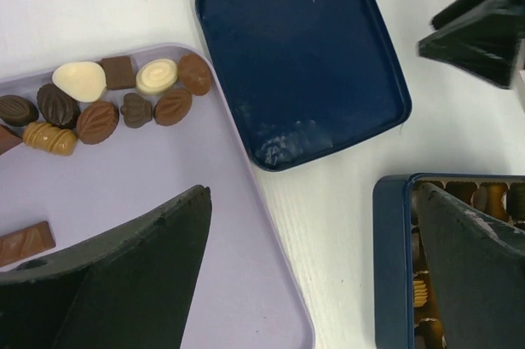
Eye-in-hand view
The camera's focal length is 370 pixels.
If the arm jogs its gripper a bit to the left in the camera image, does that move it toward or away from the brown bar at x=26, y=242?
toward
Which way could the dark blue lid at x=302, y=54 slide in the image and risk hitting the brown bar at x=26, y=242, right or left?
left
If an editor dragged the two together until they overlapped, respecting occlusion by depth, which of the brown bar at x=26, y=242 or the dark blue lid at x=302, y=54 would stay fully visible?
the brown bar
